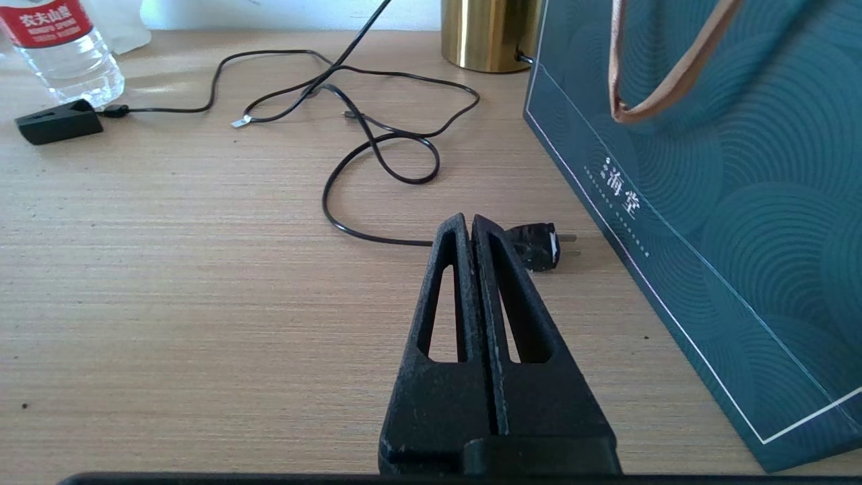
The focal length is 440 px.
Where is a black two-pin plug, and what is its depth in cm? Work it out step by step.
Location: (539, 246)
Endpoints: (530, 224), (539, 271)
Size in the image = sqrt((539 - 530)**2 + (271 - 224)**2) = 48 px
Physical size ~ 3.2 cm
Depth = focal length * physical size / size in the image = 440 * 3.2 / 48 = 29.3 cm
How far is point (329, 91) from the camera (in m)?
0.449
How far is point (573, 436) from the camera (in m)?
0.069
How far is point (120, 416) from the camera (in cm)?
22.5
